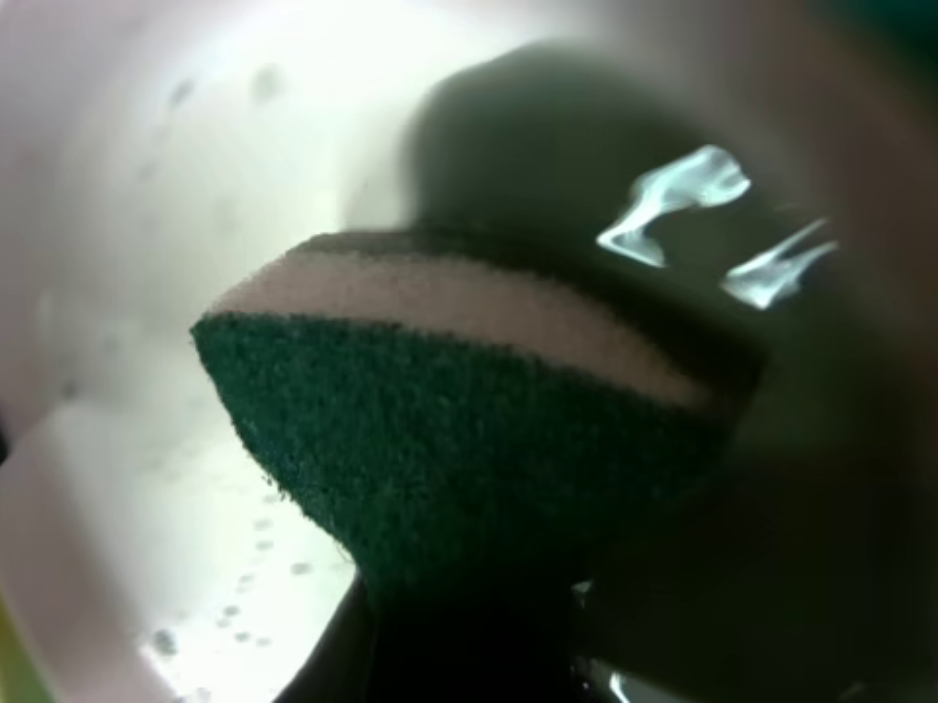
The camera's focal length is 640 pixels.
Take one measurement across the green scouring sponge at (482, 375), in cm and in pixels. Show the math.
Physical size: about 4.0 cm
Opposite edges: (308, 517), (581, 295)
Size in the image = sqrt((581 - 308)^2 + (517 - 295)^2) = 352 px
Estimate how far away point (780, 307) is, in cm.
6.9
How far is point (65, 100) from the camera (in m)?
0.10
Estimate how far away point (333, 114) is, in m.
0.09
